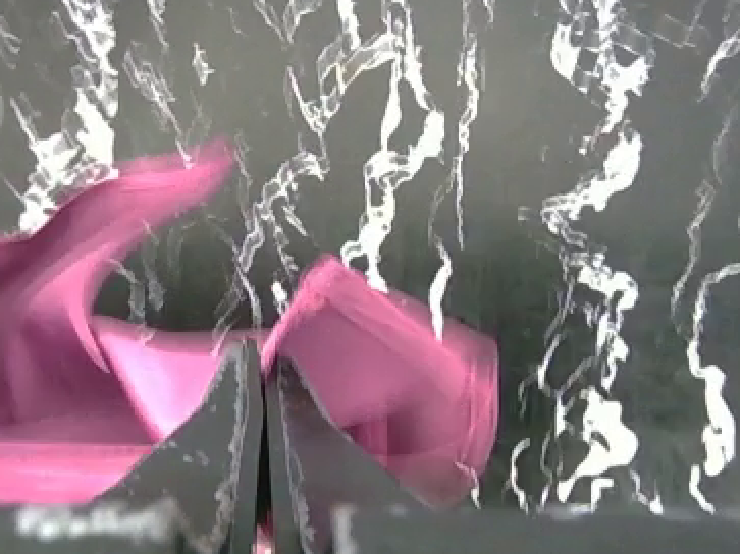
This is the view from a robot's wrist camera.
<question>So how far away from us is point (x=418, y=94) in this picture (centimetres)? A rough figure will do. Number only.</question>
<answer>49</answer>
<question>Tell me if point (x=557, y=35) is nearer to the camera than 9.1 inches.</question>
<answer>no</answer>
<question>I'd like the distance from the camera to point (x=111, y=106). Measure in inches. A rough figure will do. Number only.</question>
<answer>21</answer>
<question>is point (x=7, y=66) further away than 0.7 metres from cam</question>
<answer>no</answer>
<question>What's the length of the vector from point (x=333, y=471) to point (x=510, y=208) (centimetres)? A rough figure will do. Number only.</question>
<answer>40</answer>
